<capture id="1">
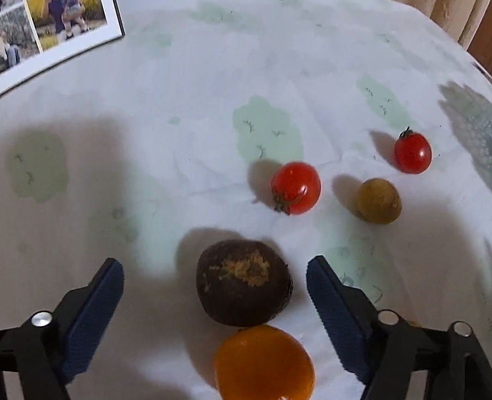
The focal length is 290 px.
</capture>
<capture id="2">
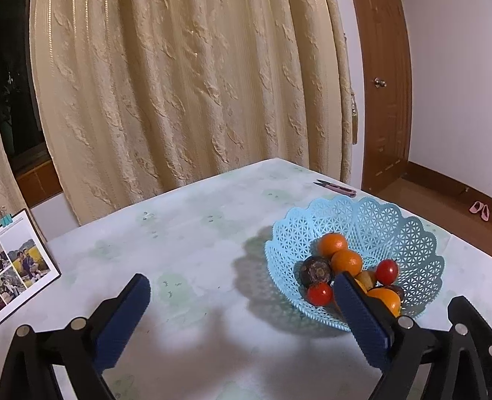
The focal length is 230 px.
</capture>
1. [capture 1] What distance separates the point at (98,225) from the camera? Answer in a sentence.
The point at (98,225) sits 5.2 in from the camera.
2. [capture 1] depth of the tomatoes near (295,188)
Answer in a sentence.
From where the picture was taken, the tomatoes near (295,188) is about 5.4 in away.
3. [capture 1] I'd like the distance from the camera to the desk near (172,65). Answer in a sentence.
Measured from the camera, the desk near (172,65) is 8.0 in away.
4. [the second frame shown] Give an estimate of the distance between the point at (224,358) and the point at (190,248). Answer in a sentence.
The Euclidean distance from the point at (224,358) to the point at (190,248) measures 7.5 in.
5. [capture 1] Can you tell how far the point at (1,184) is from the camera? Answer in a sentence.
The point at (1,184) is at a depth of 5.2 in.
